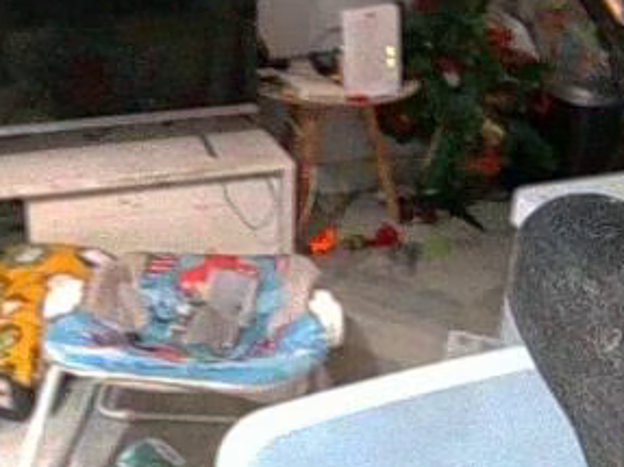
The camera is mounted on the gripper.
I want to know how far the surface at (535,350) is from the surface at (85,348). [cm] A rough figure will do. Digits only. 102
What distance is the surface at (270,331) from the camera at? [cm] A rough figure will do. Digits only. 138
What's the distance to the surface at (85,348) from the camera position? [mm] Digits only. 1073
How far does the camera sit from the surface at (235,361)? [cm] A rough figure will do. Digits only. 103
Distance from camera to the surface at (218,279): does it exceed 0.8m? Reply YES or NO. YES
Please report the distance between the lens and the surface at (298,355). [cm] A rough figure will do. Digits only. 106
